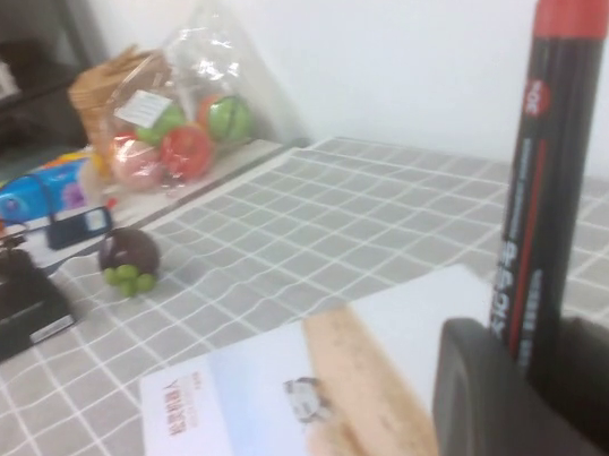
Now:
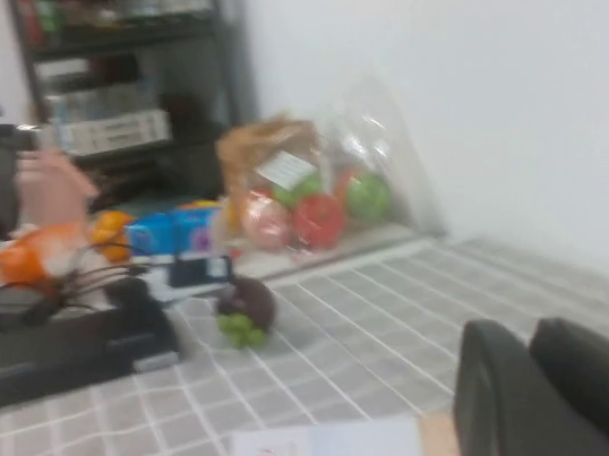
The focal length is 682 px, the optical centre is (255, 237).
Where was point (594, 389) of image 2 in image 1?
on the gripper
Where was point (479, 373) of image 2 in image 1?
on the gripper
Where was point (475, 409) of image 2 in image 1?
on the gripper
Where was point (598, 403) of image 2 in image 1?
on the gripper
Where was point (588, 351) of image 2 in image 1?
on the gripper
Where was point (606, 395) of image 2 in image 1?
on the gripper
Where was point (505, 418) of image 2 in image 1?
on the gripper
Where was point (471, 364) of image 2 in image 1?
on the gripper
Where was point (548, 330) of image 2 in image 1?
on the gripper
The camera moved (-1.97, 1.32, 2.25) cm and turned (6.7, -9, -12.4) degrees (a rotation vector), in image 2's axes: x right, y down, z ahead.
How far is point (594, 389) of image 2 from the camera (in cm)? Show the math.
Match in image 1: it moves with the camera, so can't triangulate
Estimated depth ~ 8.2 cm
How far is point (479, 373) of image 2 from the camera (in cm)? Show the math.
Match in image 1: it moves with the camera, so can't triangulate
Estimated depth ~ 10.2 cm
